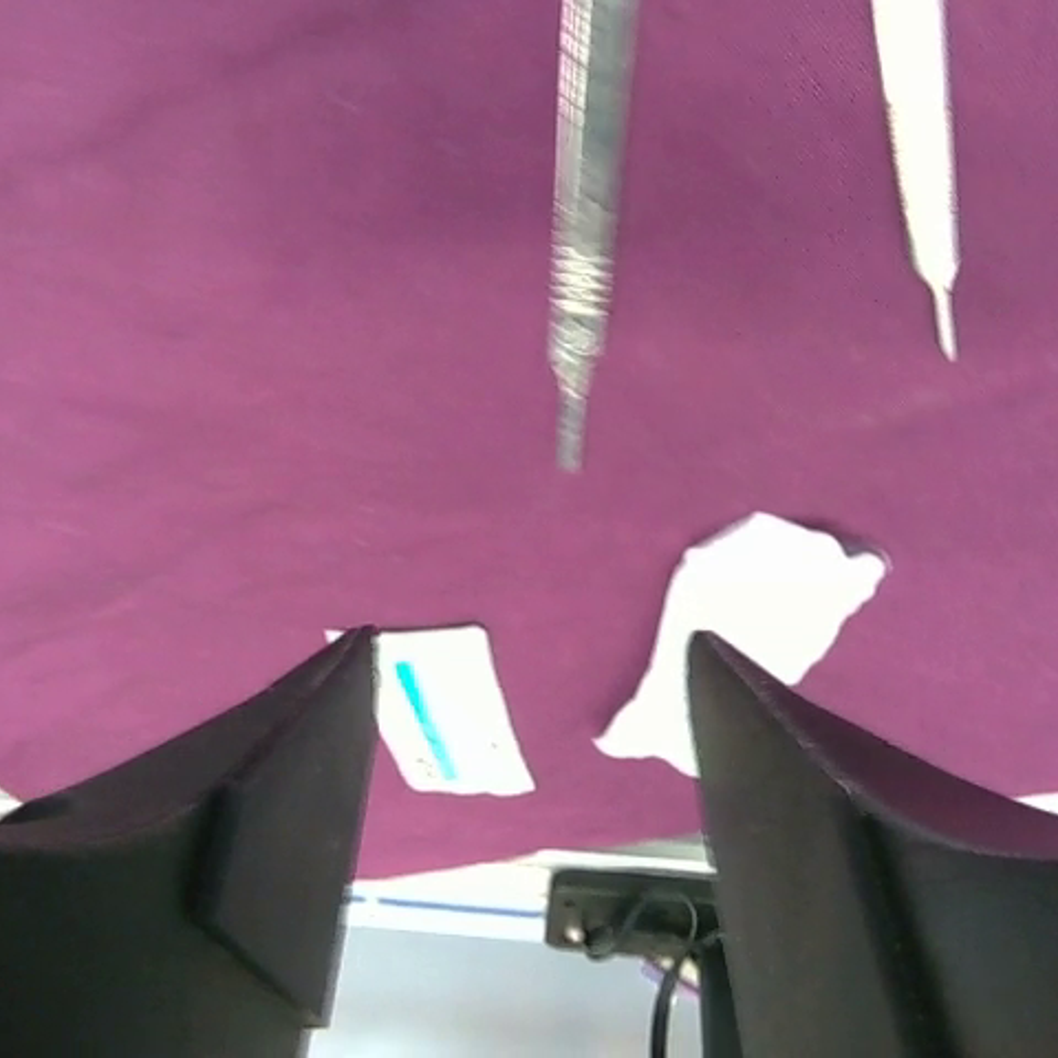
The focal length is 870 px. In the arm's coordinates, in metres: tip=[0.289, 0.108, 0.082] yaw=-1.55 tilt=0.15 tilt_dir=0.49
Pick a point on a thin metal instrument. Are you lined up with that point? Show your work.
Thin metal instrument: at (611, 38)
Going straight down, the gripper lands at: (553, 409)
Error right in the picture ≈ 0.010 m
Error up in the picture ≈ 0.079 m
Picture right, in the arm's axes = (cos(yaw), sin(yaw)) = (cos(-1.55), sin(-1.55)) = (0.021, -1.000)
Picture up, in the arm's axes = (-sin(yaw), cos(yaw)) = (1.000, 0.021)
Move = error right × picture right + error up × picture up = 0.010 × (0.021, -1.000) + 0.079 × (1.000, 0.021) = (0.079, -0.008) m
Goal = tip + move = (0.289, 0.108) + (0.079, -0.008) = (0.368, 0.100) m
Distance to move = √(0.079² + (-0.008)²) = 0.079 m
Lined up (within 0.02 m)? 0.079 ≥ 0.02, so no
